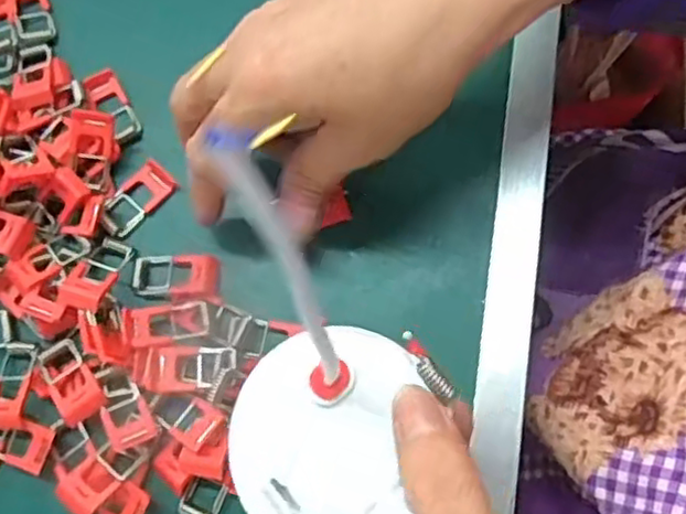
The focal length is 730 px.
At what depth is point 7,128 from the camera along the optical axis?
0.327 meters

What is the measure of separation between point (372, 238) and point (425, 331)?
0.151ft

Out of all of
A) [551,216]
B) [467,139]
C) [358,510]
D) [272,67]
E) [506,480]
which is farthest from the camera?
[551,216]

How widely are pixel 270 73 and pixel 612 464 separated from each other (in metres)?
0.213

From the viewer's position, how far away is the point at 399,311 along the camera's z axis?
31.2cm

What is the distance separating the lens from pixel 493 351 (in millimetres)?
334

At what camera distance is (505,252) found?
0.346 meters

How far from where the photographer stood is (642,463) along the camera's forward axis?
30.0 centimetres

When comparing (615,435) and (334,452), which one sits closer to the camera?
(334,452)

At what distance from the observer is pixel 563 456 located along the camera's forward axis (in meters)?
0.326

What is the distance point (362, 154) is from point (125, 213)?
122mm

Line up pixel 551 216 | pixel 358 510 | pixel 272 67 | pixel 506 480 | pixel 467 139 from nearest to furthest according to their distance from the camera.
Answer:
pixel 358 510
pixel 272 67
pixel 506 480
pixel 467 139
pixel 551 216

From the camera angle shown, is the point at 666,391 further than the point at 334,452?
Yes

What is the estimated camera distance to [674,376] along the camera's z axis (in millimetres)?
306

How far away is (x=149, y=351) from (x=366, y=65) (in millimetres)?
146

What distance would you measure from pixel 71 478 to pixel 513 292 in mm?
205

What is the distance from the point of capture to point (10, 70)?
0.348 meters

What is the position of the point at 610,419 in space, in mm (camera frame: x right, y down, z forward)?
(117, 71, 318)

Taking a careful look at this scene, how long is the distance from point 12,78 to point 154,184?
8.7 centimetres

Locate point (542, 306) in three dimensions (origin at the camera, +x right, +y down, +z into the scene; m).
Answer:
(0.110, 0.027, 0.402)

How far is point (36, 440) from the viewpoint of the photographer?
29.7cm

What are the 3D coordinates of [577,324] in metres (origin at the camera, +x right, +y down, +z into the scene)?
(0.115, 0.033, 0.358)

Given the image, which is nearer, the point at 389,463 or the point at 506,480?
the point at 389,463
